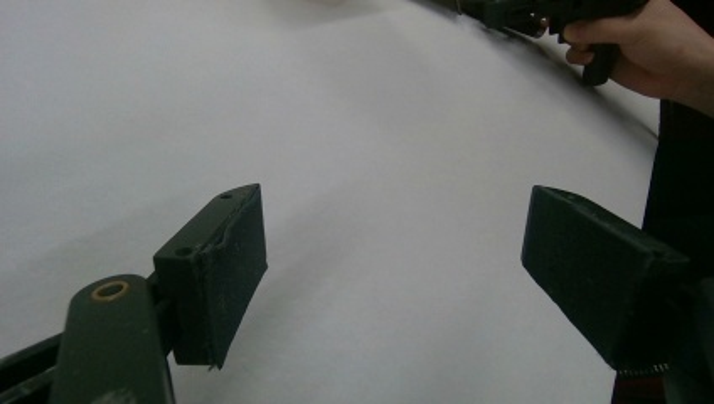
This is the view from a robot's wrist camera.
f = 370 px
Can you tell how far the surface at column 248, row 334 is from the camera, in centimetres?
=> 13.1 cm
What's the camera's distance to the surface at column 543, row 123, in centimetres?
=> 31.4 cm
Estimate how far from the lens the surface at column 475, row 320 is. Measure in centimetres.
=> 17.6 cm
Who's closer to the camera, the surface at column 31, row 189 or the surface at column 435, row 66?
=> the surface at column 31, row 189
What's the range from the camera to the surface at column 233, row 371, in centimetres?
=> 12.3 cm
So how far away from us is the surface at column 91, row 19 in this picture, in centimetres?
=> 17.6 cm
